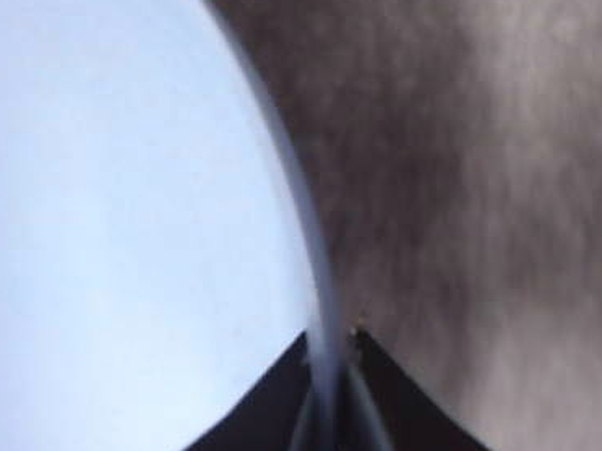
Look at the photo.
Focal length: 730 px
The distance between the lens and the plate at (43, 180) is 0.189 m.
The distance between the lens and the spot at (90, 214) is 0.181 m.
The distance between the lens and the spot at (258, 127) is 0.118 m.
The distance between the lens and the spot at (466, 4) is 0.148 m.
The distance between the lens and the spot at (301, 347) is 0.121 m.
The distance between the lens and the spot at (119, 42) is 0.161 m.
